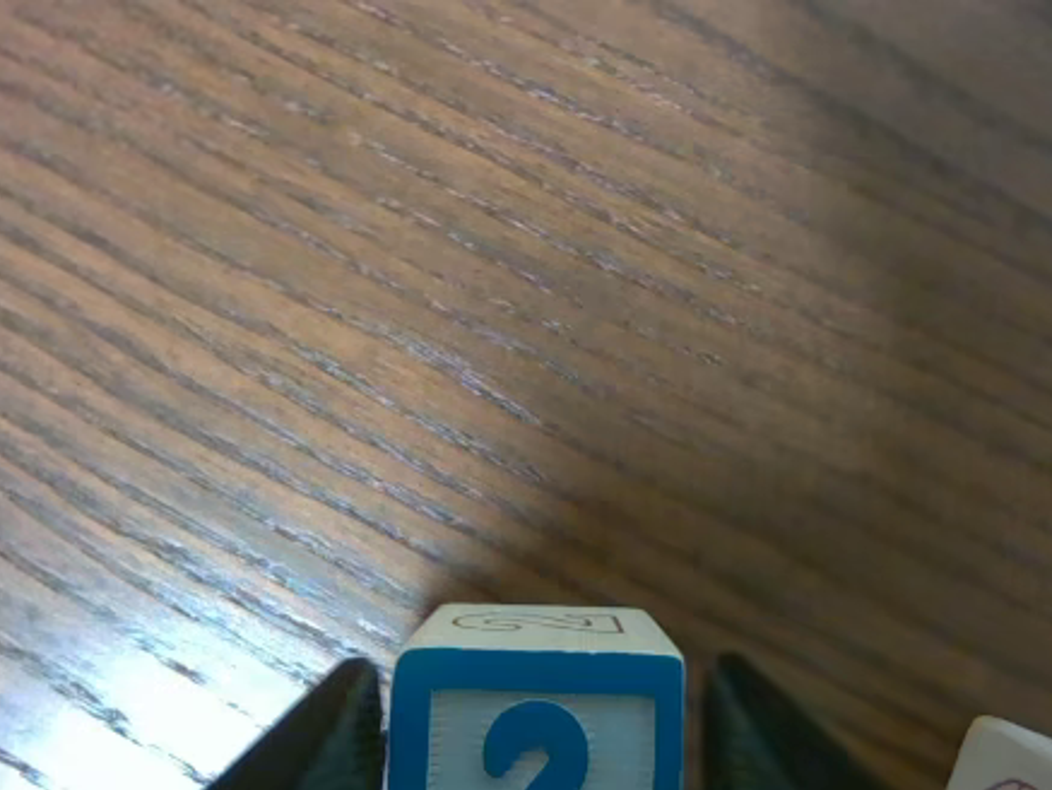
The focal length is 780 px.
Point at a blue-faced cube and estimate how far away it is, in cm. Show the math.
Position in the image: (535, 694)
Edges: (391, 735), (682, 735)
Apparent size = 682 - 391 = 291 px
Physical size ≈ 2.9 cm
Distance from the camera = focal length × physical size / apparent size = 780 × 2.9 / 291 = 7.8 cm
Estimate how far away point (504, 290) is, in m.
0.114
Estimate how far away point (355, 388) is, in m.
0.113
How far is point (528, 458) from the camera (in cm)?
11.2
